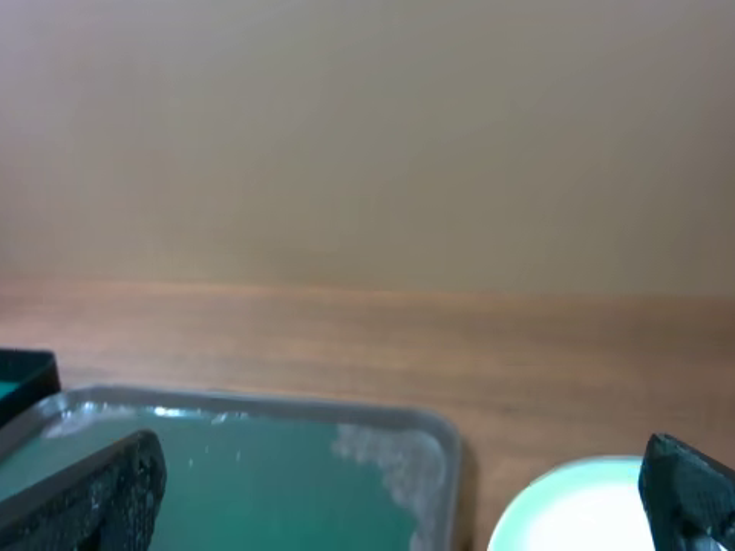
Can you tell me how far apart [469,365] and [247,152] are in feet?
1.246

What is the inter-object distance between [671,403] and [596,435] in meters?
0.082

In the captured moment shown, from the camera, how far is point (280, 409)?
44.9 cm

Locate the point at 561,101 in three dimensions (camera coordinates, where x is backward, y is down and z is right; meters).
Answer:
(-0.507, -0.183, 0.204)

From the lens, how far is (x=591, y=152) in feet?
1.708

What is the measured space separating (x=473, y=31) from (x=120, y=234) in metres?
0.567

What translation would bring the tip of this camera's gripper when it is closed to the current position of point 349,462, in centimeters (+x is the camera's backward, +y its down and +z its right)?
(-29.4, 11.2, -2.0)

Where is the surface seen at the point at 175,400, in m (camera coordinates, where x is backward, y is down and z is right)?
(-0.478, 0.117, -0.179)

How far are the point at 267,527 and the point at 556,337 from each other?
1.112 ft

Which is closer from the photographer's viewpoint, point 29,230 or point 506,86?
point 506,86

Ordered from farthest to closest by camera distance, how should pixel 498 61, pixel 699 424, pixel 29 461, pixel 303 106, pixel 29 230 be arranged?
pixel 29 230 > pixel 303 106 > pixel 498 61 > pixel 29 461 > pixel 699 424

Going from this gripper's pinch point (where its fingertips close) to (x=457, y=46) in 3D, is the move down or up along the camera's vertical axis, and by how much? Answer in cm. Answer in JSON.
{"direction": "up", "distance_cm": 27.5}

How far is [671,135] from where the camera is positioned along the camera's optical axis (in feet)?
1.611

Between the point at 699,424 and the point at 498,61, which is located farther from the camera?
the point at 498,61

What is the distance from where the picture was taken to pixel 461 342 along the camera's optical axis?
0.531 metres

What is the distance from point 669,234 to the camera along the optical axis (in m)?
0.535

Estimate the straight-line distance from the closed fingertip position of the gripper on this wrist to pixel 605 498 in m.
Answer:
0.287

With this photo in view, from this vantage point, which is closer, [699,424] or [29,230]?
[699,424]

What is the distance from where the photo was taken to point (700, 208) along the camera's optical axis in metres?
0.514

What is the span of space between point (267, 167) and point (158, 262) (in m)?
0.246

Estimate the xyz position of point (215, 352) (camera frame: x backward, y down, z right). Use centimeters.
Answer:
(-56.8, 8.7, -16.9)

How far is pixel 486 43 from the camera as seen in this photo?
0.504 m

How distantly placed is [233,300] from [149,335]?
0.113 m

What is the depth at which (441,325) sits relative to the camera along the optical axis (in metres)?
0.569

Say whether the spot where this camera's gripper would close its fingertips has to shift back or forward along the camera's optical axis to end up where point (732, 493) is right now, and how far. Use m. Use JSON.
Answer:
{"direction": "back", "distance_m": 0.028}

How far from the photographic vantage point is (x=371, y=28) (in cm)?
53.0

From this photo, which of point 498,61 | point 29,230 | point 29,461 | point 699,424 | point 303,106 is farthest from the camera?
point 29,230
